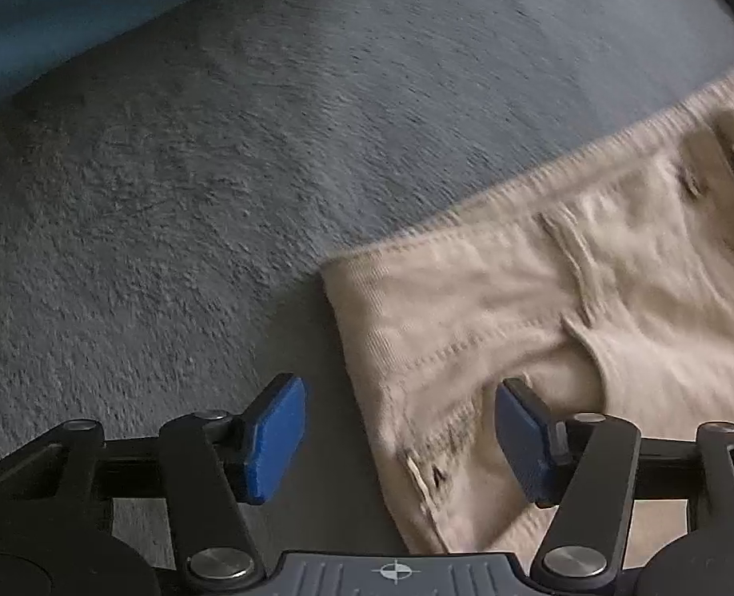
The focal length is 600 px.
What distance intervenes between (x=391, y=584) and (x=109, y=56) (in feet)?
0.66

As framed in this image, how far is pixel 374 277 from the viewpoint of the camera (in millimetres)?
192

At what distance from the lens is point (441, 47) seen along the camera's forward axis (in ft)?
0.73

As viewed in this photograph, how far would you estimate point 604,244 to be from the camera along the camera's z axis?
0.22m

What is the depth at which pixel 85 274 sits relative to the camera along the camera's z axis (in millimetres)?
184

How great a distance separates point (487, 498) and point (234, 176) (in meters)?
0.14

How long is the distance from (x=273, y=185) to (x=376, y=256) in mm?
43

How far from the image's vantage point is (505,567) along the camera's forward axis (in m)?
0.07

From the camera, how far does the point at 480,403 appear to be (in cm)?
19.6

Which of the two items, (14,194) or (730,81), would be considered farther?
(730,81)

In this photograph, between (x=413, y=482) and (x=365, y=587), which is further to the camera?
(x=413, y=482)

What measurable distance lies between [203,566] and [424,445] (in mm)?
129

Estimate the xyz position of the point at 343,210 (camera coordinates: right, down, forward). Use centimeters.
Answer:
(-0.8, -3.0, 20.5)

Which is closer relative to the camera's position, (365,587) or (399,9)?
(365,587)

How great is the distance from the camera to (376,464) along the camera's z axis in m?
0.19

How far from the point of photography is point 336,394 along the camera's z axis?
197 mm

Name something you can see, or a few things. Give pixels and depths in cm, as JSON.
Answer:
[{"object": "beige trousers", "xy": [676, 299], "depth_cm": 22.8}, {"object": "grey blanket", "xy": [157, 172], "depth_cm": 19.3}]

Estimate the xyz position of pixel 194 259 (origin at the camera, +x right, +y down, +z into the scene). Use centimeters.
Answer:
(-5.7, -1.2, 19.3)
